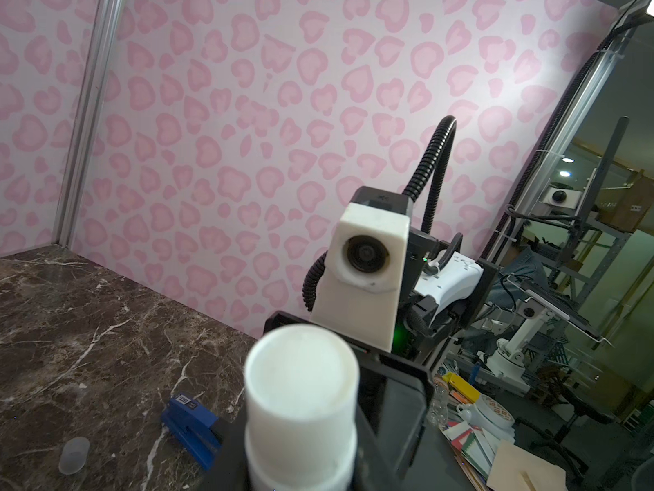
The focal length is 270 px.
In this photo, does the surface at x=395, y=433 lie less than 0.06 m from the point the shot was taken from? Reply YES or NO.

NO

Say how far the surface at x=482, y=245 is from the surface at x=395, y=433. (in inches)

27.7 in

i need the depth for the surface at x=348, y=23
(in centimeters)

About 62.2 cm.

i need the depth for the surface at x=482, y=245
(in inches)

Around 28.5 in.

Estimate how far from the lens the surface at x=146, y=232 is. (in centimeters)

I'd say 68.7 cm.

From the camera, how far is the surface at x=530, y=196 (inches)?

I'd estimate 26.2 in.

